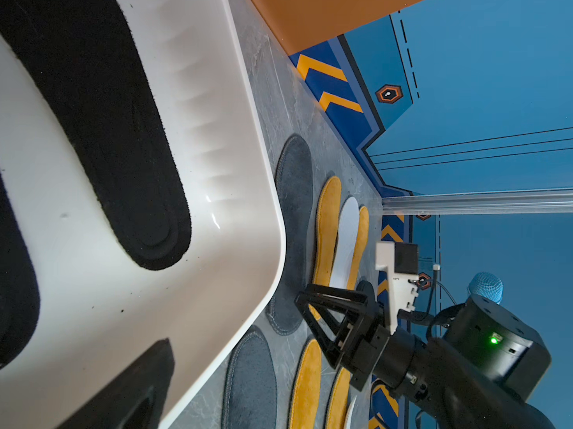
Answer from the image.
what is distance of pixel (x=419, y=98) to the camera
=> Depth: 43.7 cm.
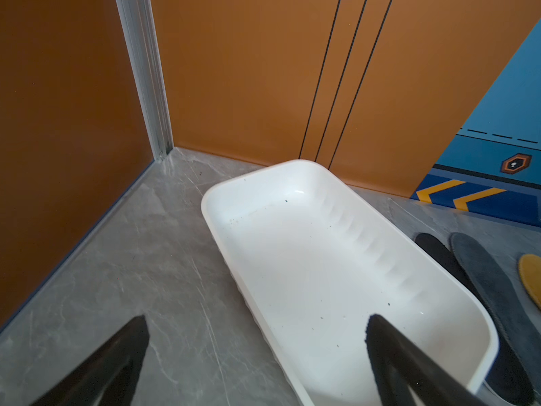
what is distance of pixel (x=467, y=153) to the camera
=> Depth: 47.2 cm.
